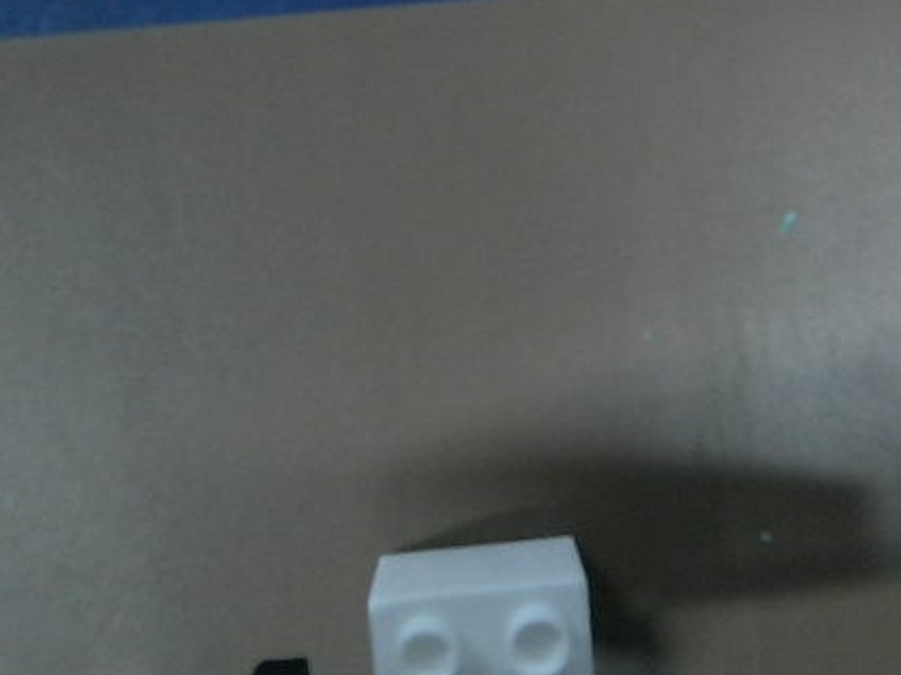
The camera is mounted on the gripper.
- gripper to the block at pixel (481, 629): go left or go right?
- To line up with the block at pixel (481, 629), the gripper must shift left.
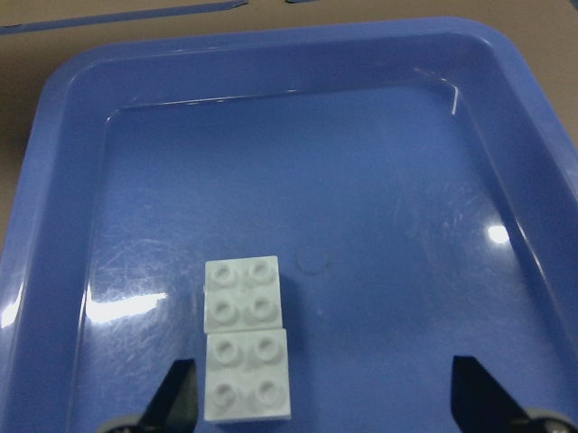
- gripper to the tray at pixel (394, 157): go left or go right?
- To line up with the tray at pixel (394, 157), the gripper must shift right.
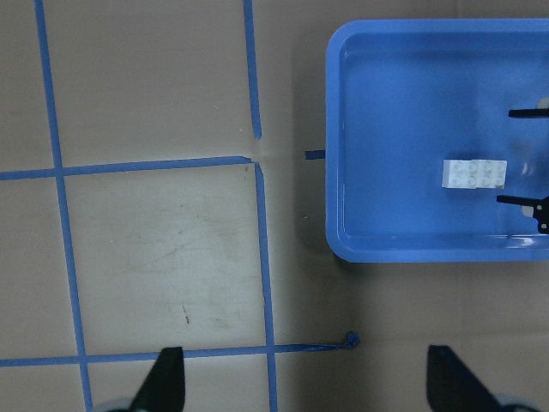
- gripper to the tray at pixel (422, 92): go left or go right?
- To line up with the tray at pixel (422, 92), the gripper must shift right.
